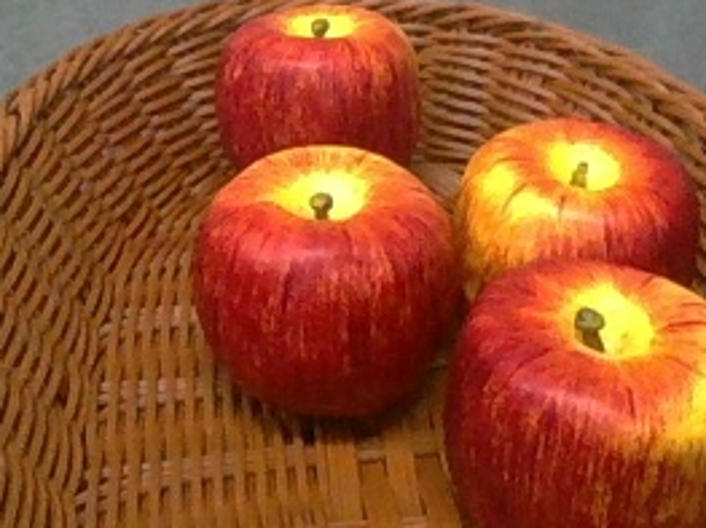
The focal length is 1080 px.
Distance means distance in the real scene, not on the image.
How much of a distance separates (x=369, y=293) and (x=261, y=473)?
2.28 inches

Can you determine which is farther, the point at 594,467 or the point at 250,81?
the point at 250,81

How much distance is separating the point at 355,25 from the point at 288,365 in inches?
5.37

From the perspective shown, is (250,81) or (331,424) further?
(250,81)

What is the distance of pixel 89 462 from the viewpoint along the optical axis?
0.281 metres

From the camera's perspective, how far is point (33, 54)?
1.690 ft

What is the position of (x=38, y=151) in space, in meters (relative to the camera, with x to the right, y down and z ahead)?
(-0.099, -0.036, 0.331)

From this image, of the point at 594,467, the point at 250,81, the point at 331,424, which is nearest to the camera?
the point at 594,467

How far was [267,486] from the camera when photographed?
279mm

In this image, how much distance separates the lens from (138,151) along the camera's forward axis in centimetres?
37.7

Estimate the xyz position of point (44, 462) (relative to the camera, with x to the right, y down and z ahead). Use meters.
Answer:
(-0.077, 0.049, 0.267)

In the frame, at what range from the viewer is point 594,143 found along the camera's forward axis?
0.303m

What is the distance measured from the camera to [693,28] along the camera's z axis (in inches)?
23.30

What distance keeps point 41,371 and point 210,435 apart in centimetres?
4.9

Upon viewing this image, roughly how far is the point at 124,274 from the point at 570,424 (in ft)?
0.577

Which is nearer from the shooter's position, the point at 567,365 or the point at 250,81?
the point at 567,365

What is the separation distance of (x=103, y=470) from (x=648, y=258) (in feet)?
0.494

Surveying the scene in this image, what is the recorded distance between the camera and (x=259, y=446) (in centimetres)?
29.1

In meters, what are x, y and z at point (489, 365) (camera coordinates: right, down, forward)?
(0.029, 0.022, 0.237)

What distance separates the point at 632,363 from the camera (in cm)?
23.3

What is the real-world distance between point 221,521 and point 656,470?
0.106 metres

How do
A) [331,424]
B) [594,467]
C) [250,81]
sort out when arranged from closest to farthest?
[594,467] → [331,424] → [250,81]

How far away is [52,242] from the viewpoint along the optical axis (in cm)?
32.2
